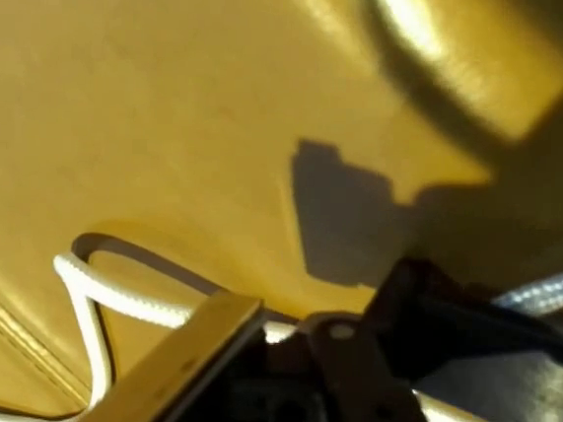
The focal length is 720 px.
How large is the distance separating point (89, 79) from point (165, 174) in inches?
1.23

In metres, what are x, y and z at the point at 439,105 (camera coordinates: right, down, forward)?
(0.034, -0.023, 0.156)

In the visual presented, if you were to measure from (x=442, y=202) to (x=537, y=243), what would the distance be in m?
0.023

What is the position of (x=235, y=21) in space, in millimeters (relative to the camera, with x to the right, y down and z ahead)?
(-10, -43, 163)

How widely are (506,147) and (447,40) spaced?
26 millimetres

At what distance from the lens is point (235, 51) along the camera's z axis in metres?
0.167

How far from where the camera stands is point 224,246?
198 millimetres

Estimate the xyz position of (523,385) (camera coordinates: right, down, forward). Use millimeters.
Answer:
(45, 32, 134)

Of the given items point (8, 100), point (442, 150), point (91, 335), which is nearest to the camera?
point (442, 150)

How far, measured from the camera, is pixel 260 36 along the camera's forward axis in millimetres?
163

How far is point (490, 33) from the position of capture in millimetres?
146

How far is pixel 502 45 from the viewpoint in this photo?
14.6 cm

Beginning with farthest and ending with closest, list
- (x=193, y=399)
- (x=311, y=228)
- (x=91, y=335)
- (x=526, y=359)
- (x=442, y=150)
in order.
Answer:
(x=91, y=335), (x=311, y=228), (x=442, y=150), (x=526, y=359), (x=193, y=399)

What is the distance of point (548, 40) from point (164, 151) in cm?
9.7

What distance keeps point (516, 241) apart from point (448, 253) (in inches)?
0.63

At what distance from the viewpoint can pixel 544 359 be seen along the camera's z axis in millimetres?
130

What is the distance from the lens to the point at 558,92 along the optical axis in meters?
0.147

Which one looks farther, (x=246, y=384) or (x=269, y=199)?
(x=269, y=199)

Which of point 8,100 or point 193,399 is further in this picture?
point 8,100

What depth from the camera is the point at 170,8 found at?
16.9 cm

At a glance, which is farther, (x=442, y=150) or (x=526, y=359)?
(x=442, y=150)

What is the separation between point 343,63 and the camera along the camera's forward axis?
159mm

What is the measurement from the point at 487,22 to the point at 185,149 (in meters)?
0.081
